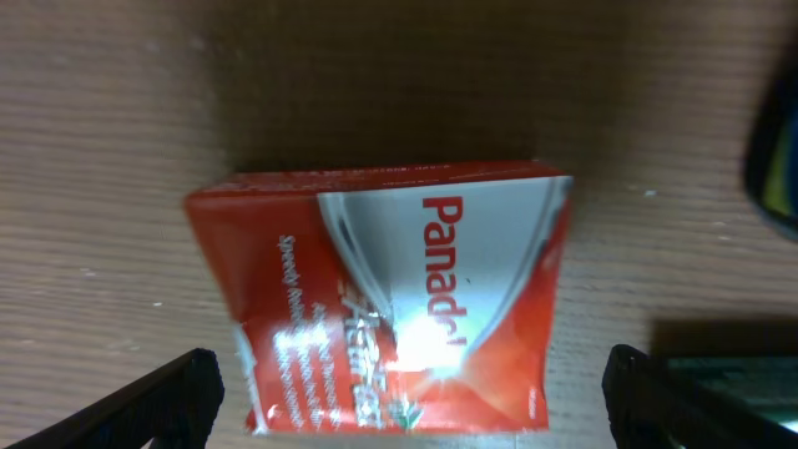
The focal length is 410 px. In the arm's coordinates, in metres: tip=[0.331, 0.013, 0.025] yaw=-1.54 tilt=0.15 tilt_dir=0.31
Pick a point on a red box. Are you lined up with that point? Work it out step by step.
Red box: at (388, 299)
Going straight down, the gripper lands at: (398, 357)
Gap right in the image ~ -0.002 m
Gap up in the image ~ 0.017 m
Image right, in the arm's axes = (cos(yaw), sin(yaw)) = (cos(-1.54), sin(-1.54)) = (0.031, -1.000)
Image up, in the arm's axes = (-sin(yaw), cos(yaw)) = (1.000, 0.031)
Move = gap right * image right + gap up * image up = -0.002 * (0.031, -1.000) + 0.017 * (1.000, 0.031) = (0.017, 0.003) m
New position = tip + move = (0.331, 0.013) + (0.017, 0.003) = (0.348, 0.016) m
Length of the move = sqrt(0.017**2 + 0.003**2) = 0.017 m
Lined up (within 0.02 m)? 0.017 < 0.02, so yes
